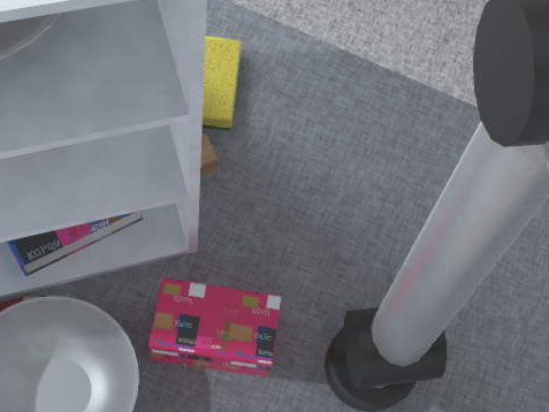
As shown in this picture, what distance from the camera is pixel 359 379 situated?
0.73m

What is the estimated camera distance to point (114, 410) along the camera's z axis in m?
0.81

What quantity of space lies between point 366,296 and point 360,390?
11.1 cm

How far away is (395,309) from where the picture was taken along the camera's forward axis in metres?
0.65

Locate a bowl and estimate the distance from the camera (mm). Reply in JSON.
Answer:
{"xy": [46, 384], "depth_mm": 825}

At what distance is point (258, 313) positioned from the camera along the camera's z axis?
801 millimetres

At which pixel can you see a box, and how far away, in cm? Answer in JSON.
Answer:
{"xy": [214, 327], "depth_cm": 79.3}

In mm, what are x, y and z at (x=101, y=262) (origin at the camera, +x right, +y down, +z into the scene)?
(-172, 57, 867)

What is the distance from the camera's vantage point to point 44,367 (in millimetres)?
831

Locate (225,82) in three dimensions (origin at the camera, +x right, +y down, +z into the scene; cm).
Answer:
(-5.3, -13.4, 93.2)

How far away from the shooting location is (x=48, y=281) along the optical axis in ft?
2.81

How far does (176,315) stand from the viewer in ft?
2.60

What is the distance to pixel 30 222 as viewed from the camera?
71.5 centimetres
